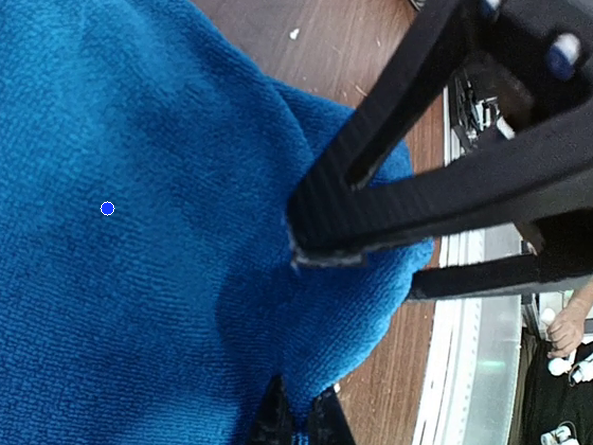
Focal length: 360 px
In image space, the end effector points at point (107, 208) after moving up.
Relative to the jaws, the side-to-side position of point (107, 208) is 4.2 centimeters to the left.
